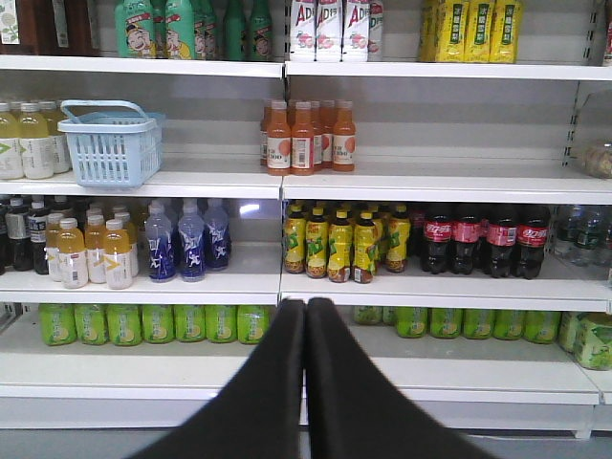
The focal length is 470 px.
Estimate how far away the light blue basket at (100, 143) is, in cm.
116.5
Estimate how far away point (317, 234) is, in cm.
130.3
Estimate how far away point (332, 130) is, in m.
1.355
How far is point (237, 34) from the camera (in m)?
1.326
